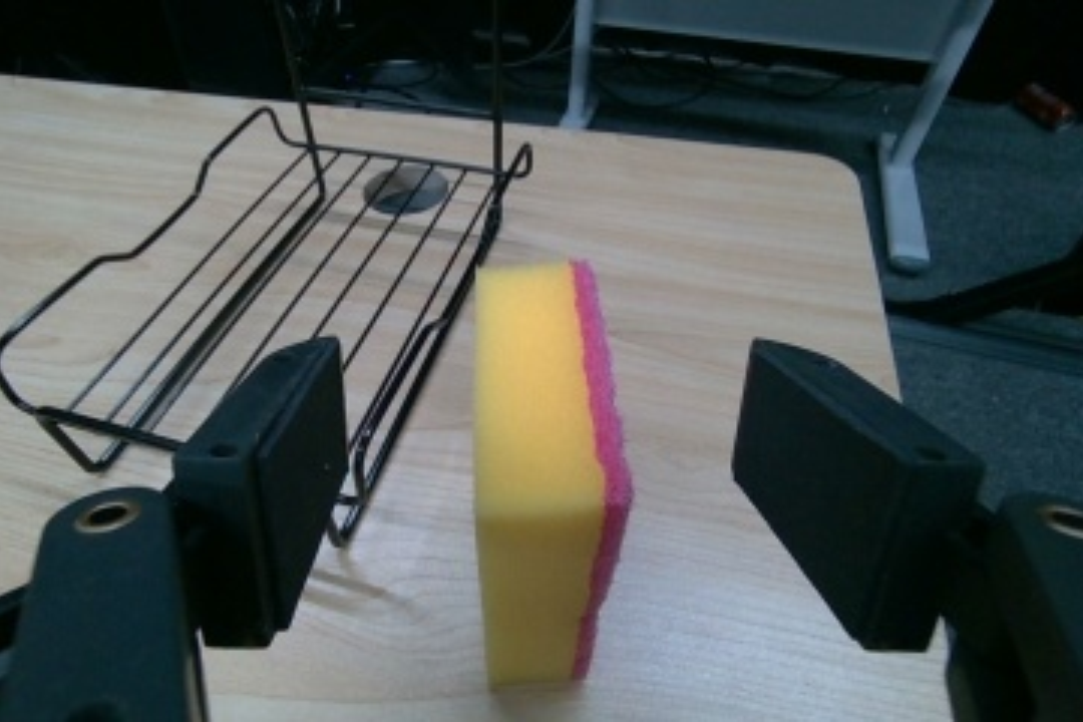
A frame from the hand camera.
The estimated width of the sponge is 1.1 in.
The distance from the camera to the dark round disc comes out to 14.9 in.
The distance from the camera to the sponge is 4.8 in.
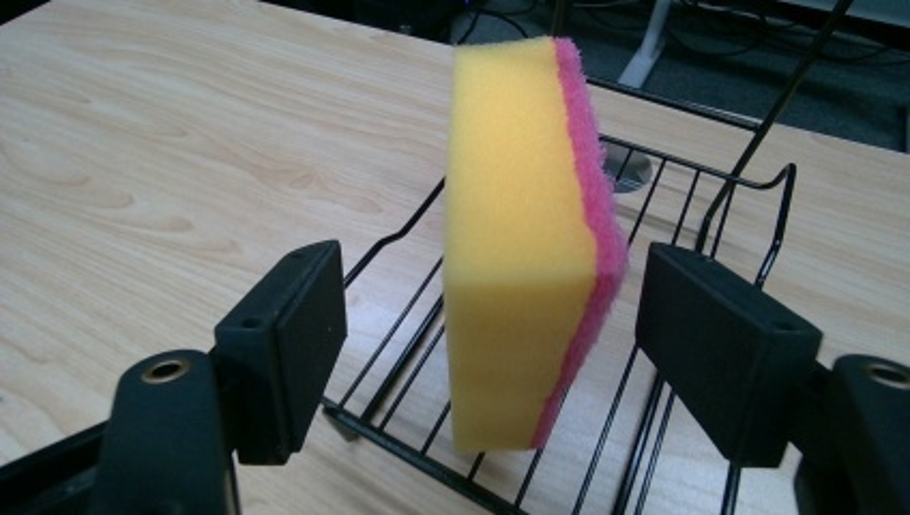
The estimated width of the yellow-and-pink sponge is 1.2 in.
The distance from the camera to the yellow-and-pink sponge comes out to 3.0 in.
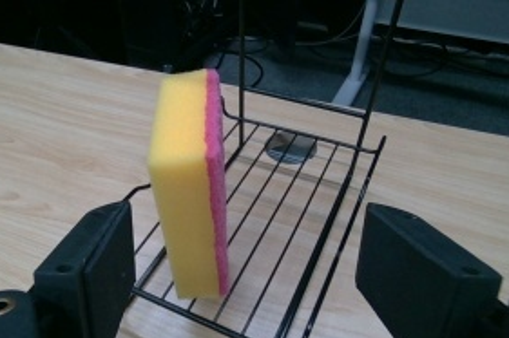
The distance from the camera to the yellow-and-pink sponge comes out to 6.4 in.
